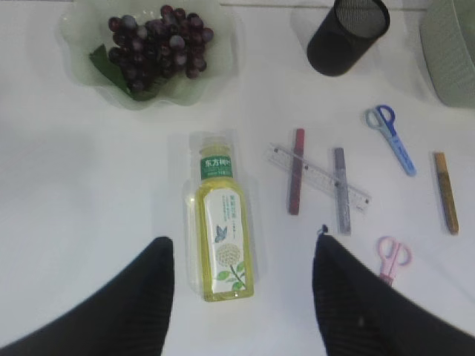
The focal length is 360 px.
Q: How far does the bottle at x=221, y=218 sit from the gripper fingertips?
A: 0.307 m.
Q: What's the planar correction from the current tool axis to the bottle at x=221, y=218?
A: 0.023 m to the left, 0.138 m down.
